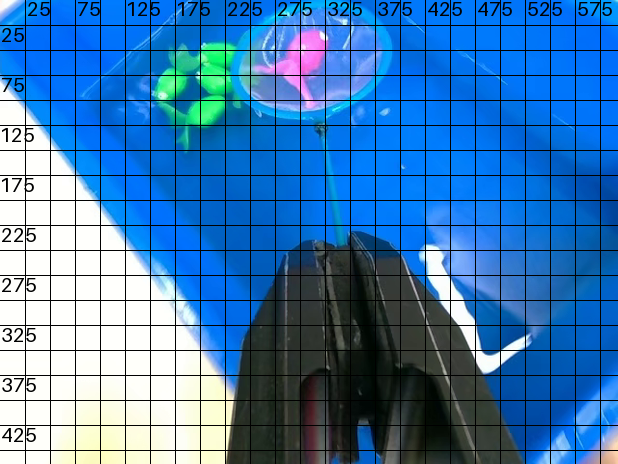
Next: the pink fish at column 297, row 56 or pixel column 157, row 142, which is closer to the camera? The pink fish at column 297, row 56
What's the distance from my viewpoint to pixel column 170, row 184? 22.2 cm
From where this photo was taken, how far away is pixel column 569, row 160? 18.7 cm
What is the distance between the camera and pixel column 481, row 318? 17.4 cm
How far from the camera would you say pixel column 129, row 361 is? 21.9 cm
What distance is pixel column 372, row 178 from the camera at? 20.4 cm
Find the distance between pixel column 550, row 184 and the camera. 18.7 cm
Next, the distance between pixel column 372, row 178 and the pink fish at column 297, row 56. 7.2 cm
